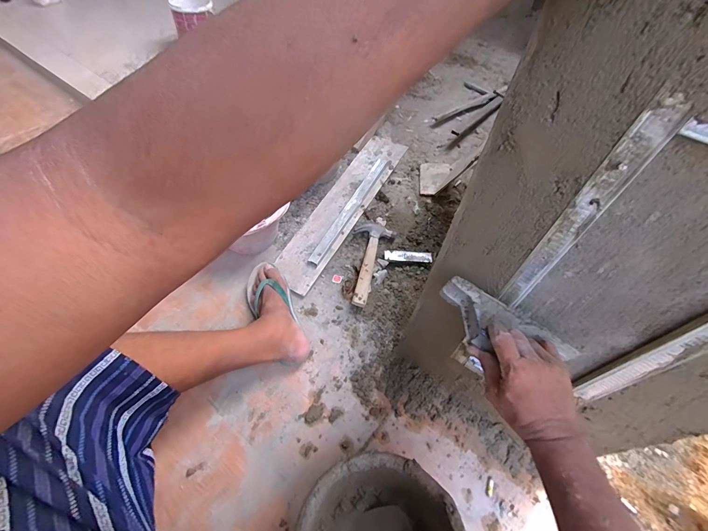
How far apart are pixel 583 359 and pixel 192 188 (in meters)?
0.564

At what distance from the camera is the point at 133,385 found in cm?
53.8

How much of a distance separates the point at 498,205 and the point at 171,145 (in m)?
0.364

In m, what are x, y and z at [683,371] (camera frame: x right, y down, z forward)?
(0.387, 0.124, 0.383)

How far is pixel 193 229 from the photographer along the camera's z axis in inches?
6.40

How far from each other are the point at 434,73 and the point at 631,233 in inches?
59.95

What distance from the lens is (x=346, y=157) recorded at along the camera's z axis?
1.120 meters

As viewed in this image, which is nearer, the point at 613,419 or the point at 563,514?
the point at 563,514

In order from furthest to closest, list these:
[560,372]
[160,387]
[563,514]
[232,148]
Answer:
[160,387] > [560,372] > [563,514] > [232,148]

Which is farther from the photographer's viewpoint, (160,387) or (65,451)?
(160,387)

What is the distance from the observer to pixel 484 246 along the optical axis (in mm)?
447

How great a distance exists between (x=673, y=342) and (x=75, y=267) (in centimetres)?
53.9

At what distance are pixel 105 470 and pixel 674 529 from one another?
1.073 m

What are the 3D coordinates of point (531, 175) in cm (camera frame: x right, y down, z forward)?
(19.1, -9.7, 35.0)

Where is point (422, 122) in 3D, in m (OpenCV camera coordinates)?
(0.280, -0.583, 1.329)

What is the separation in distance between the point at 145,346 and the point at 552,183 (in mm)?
648

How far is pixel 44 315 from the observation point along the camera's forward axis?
0.425ft

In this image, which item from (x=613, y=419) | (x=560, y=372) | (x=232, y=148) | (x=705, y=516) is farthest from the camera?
(x=705, y=516)

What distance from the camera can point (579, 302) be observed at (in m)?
0.429

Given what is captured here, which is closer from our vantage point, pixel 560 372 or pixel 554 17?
pixel 554 17

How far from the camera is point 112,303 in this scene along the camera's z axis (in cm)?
14.6

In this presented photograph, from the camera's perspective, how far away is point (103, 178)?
136mm

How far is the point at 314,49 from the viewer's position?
137 millimetres
